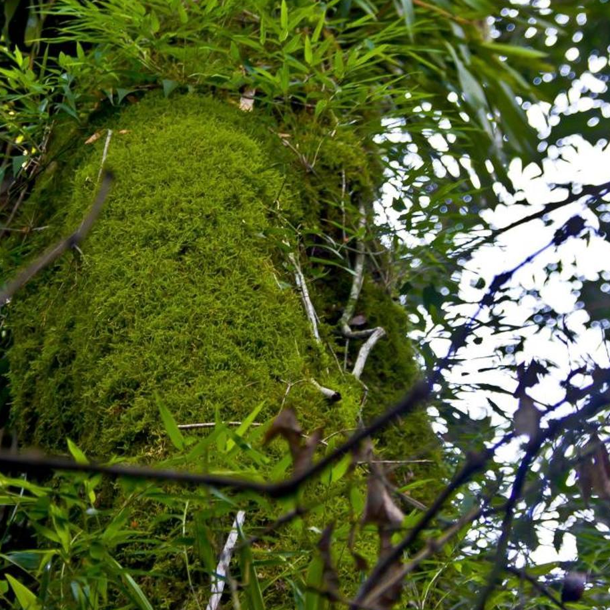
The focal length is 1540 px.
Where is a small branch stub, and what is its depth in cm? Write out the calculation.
Position in the image: (306, 297)
Endpoints: (291, 252), (319, 342)
Span in the image = sqrt((319 - 291)^2 + (342 - 252)^2) = 94 px
Real span ≈ 14.1 cm
Depth = focal length * real span / span in the image = 1540 * 14.1 / 94 = 231.0 cm
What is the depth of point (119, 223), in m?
2.312
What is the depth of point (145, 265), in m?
2.241
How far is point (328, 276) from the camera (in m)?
2.527
